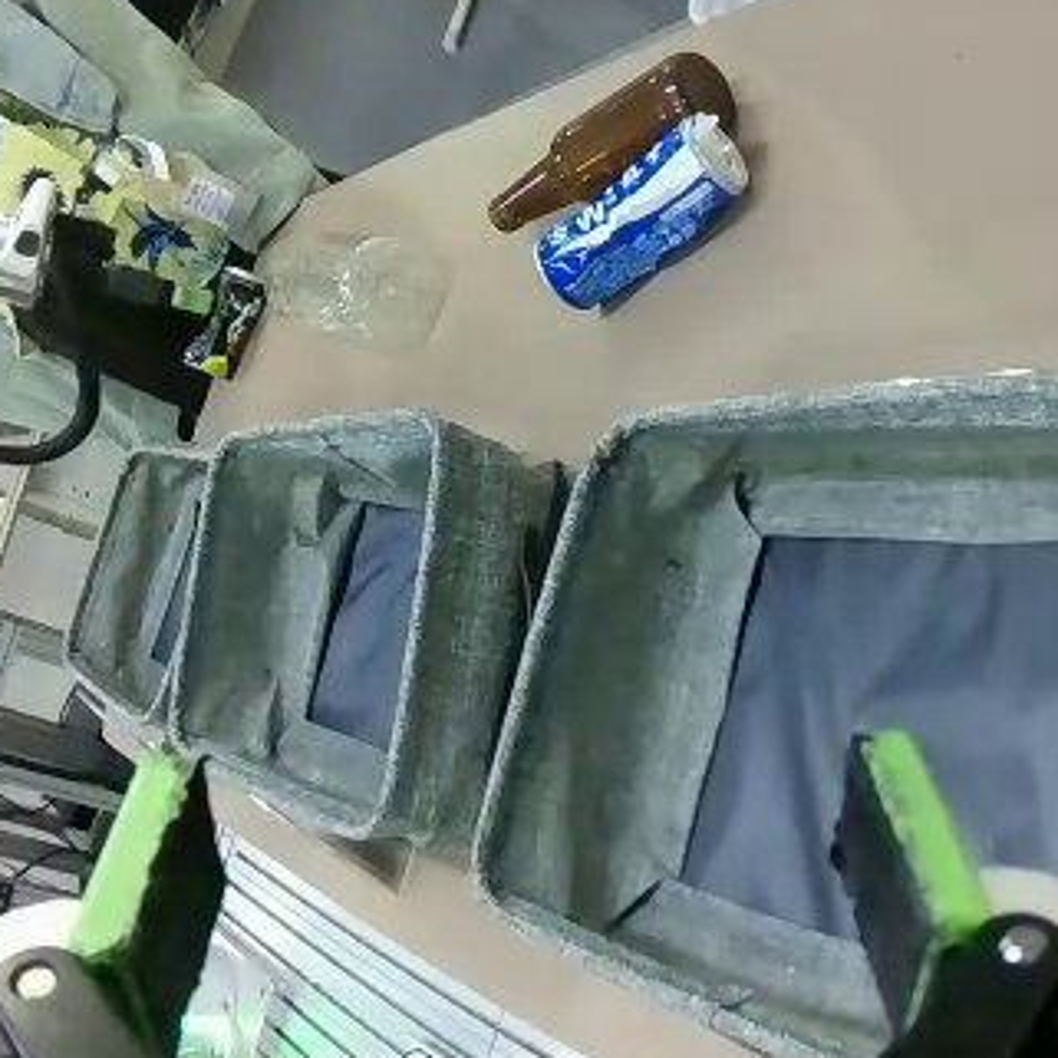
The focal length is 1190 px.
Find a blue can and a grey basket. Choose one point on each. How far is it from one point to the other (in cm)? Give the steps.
Blue can: pixel (683, 182), depth ≈ 61.3 cm
Grey basket: pixel (288, 496), depth ≈ 83.0 cm
Difference across the image ≈ 30.5 cm
Depth difference = 83.0 - 61.3 = 21.7 cm
Total distance = √(difference across the image² + depth difference²) = √(30.5² + 21.7²) = 37.4 cm
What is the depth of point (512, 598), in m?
0.594
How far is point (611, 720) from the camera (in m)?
0.521
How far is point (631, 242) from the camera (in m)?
0.654
